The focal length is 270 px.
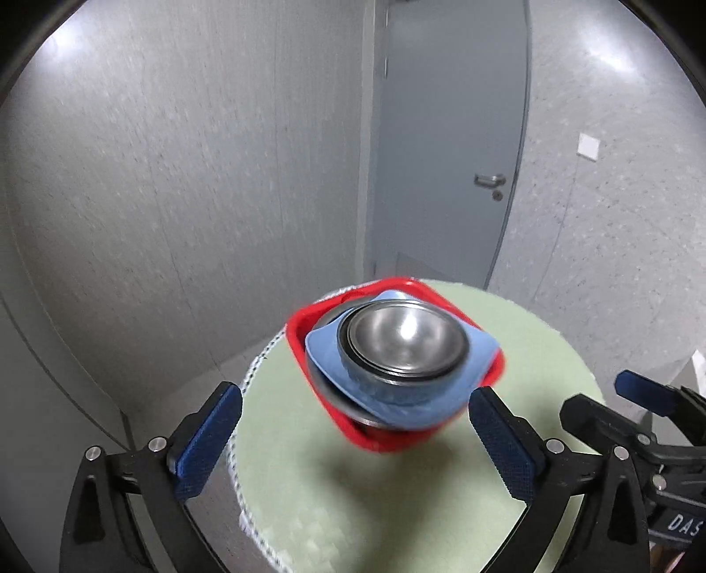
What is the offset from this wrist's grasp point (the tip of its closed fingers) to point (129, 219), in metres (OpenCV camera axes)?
(-0.824, -0.324, 0.589)

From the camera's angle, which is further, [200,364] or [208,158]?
[200,364]

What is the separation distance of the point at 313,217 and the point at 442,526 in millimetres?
1387

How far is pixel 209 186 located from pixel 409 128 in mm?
976

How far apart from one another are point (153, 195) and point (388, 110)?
1196mm

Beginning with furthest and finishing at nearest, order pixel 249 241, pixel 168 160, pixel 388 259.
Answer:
1. pixel 388 259
2. pixel 249 241
3. pixel 168 160

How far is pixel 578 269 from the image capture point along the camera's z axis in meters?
0.784

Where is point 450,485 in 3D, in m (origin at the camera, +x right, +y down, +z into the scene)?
(0.131, 0.254, 0.291)

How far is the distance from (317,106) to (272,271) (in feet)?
2.815

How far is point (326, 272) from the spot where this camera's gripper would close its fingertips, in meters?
1.584

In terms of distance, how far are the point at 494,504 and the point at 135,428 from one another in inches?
67.09

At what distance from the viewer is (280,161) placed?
3.504 feet

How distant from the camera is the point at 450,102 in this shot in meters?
0.917

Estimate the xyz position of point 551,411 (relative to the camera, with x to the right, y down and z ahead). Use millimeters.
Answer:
(337, 192, 348)

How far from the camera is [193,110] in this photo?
2.221 feet

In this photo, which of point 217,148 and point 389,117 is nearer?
point 217,148

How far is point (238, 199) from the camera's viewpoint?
1026mm

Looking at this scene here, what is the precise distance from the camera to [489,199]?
1.011 m

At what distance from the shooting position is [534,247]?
921 millimetres

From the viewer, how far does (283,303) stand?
1.560 meters

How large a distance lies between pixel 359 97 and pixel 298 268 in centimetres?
99.6

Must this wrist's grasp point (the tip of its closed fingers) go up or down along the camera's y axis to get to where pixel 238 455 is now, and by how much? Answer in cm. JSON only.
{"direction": "down", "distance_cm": 19.7}

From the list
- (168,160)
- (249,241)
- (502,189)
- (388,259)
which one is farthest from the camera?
(388,259)

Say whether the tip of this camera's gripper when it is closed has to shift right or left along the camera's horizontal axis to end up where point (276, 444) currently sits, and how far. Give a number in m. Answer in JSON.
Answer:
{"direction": "left", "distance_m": 0.113}

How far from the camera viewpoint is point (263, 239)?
48.69 inches

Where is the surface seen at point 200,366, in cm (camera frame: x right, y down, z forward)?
(-86.2, 38.5, 133.3)

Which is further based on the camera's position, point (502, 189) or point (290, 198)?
point (290, 198)
